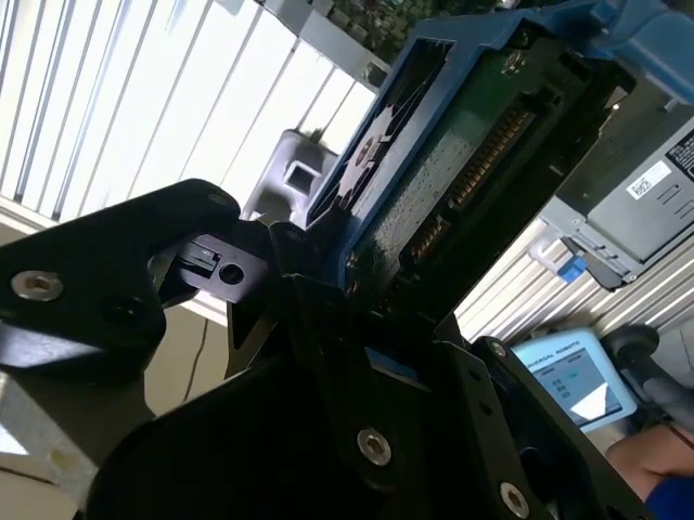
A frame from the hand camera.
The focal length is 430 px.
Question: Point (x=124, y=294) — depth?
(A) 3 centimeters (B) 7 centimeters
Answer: (B)

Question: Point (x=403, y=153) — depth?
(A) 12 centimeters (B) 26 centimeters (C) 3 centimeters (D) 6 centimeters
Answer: (A)

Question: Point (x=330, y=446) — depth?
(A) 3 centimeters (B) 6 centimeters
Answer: (B)

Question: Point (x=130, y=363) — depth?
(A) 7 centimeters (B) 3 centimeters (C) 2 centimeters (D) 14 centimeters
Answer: (A)

